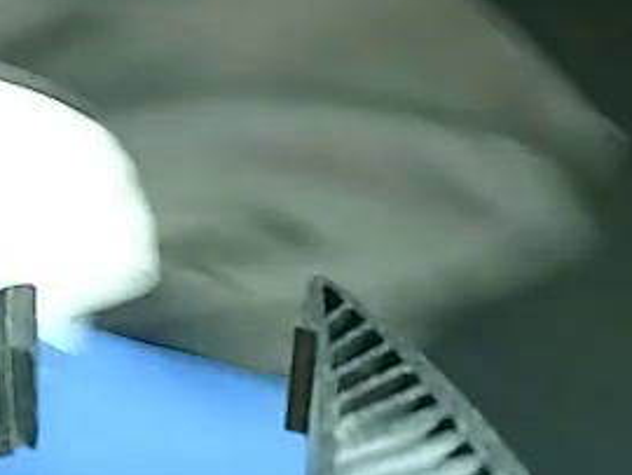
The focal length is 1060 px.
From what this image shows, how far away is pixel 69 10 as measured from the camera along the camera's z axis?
0.27 meters

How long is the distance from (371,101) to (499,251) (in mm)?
50

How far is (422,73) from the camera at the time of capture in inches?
11.23

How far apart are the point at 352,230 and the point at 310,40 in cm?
5.1

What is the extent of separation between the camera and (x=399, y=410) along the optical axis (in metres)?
0.11

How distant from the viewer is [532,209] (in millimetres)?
287

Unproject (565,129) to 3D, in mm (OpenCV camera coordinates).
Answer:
(64, -28, 293)

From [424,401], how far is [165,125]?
6.69 inches

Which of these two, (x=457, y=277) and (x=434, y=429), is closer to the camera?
(x=434, y=429)

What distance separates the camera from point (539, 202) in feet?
0.94

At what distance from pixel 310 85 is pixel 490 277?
66 mm

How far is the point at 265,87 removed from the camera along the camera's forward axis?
10.80 inches

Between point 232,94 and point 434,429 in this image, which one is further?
point 232,94

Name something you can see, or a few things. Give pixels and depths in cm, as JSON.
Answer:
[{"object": "grey shirt", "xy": [333, 162], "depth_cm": 27.5}]

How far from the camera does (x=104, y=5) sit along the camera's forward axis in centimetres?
27.2

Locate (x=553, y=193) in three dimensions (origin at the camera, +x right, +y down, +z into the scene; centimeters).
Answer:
(6.0, -1.2, 28.9)

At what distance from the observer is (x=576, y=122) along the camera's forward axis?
29.4 cm
